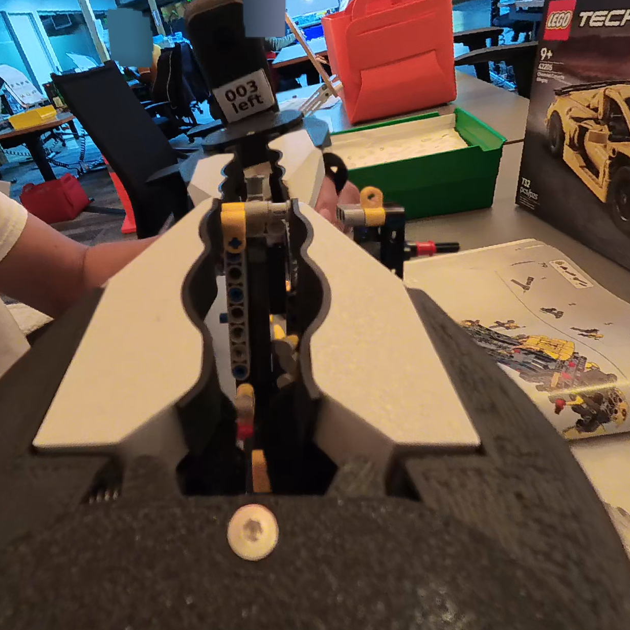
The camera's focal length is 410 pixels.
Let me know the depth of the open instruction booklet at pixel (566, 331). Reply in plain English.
Depth: 39.6 cm.
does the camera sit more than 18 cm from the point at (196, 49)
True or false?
true
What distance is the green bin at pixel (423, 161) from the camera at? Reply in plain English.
56.5 cm from the camera.
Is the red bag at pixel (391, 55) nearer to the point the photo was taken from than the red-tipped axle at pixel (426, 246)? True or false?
false
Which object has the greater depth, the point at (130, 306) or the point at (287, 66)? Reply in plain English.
The point at (287, 66), by depth.
